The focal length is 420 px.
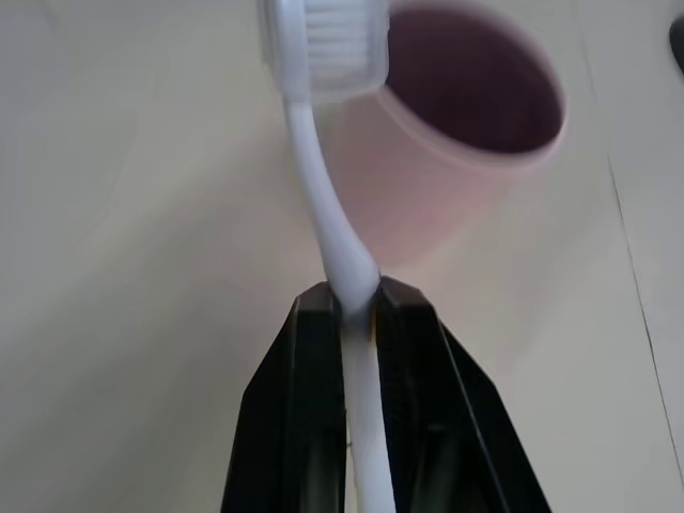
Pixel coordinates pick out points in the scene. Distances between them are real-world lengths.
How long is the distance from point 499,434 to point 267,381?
0.04 meters

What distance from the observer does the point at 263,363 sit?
0.07 meters

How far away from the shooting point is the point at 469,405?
63mm

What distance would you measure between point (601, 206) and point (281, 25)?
0.921 ft

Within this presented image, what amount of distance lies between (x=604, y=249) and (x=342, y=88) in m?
0.26

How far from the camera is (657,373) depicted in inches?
9.89

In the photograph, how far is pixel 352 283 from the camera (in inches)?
3.41

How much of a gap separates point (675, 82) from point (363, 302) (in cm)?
44.2

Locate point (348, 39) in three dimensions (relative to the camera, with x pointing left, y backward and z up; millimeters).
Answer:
(-3, -96, 50)

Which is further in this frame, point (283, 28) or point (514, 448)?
point (283, 28)

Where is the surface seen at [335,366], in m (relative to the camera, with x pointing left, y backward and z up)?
(0.000, -0.065, -0.017)

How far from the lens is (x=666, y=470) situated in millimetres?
230

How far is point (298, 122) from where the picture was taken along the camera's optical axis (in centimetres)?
9.7

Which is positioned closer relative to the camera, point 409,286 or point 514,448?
point 514,448

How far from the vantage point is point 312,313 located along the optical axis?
7.3 centimetres

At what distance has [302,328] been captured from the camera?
71mm

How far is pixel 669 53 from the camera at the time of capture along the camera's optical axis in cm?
38.6

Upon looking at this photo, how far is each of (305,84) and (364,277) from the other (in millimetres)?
47

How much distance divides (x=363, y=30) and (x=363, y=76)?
10 millimetres

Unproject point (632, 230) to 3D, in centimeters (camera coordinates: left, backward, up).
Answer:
(-20.7, -29.0, 1.9)
